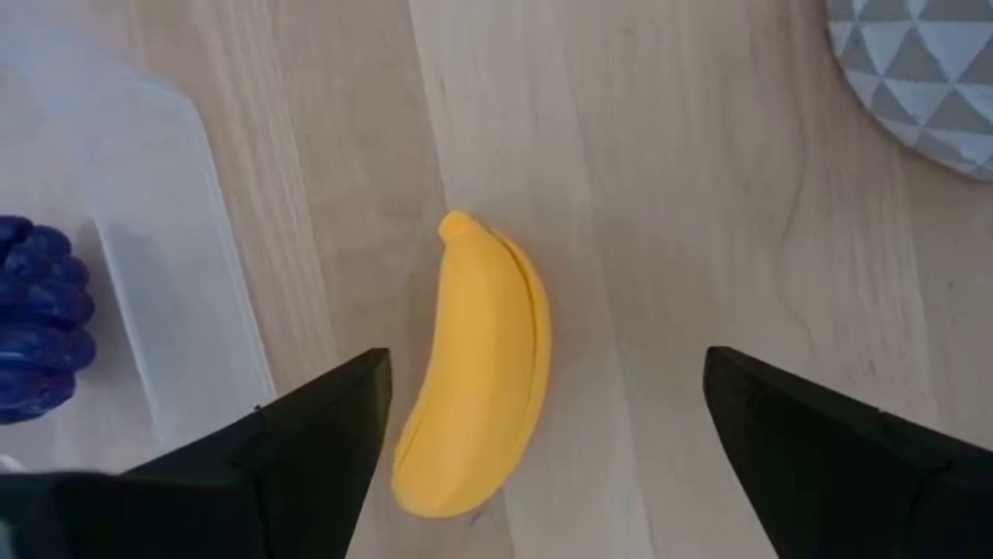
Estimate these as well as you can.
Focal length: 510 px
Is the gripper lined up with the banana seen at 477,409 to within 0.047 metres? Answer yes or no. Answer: Yes
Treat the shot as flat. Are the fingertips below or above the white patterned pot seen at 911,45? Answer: Below
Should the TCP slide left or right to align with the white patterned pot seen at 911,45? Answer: Right
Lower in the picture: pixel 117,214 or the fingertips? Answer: The fingertips
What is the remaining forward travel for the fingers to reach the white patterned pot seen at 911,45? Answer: Approximately 3.8 centimetres
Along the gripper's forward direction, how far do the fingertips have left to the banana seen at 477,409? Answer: Approximately 2.4 centimetres
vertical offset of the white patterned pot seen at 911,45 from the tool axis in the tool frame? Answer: Up 6.7 centimetres
